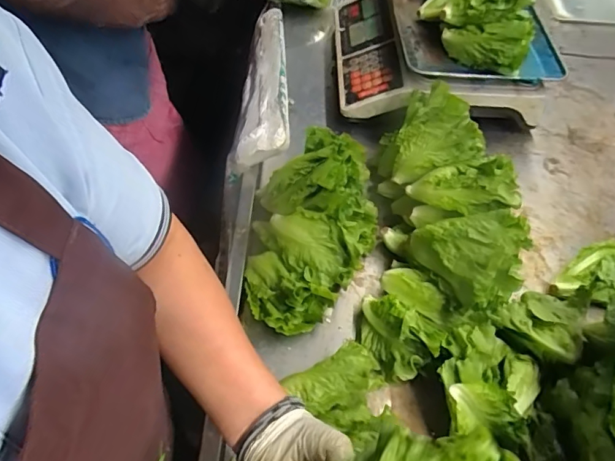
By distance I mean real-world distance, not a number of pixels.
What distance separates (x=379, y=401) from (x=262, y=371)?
17.1 centimetres

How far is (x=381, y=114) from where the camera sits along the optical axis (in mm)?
703

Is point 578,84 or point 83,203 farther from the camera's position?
point 578,84

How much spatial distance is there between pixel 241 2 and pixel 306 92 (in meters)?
0.35

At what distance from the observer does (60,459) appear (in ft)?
0.62

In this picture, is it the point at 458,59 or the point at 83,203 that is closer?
the point at 83,203

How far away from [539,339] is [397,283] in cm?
15.7

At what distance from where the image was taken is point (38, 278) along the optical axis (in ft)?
0.72

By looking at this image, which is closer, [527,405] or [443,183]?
[527,405]

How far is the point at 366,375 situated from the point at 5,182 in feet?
1.19

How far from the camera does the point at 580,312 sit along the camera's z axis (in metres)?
0.51

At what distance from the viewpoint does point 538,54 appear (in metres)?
0.72

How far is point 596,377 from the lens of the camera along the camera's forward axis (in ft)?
1.41

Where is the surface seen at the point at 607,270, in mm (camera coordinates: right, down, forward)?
(297, 39, 458)

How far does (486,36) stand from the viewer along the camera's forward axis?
25.83 inches

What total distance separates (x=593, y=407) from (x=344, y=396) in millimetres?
223

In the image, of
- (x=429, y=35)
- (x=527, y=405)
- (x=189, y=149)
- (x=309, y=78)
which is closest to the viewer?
(x=527, y=405)

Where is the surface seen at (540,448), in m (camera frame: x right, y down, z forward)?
(0.227, 0.212, 0.449)

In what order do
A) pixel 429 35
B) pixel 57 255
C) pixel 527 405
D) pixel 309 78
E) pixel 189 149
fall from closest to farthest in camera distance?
pixel 57 255 → pixel 527 405 → pixel 429 35 → pixel 309 78 → pixel 189 149

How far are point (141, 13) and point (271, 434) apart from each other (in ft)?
1.95

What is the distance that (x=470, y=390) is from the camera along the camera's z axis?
1.418 feet

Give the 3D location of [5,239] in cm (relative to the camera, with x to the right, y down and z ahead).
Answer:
(-13.6, 0.4, 20.8)

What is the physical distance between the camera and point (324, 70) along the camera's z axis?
0.85 meters
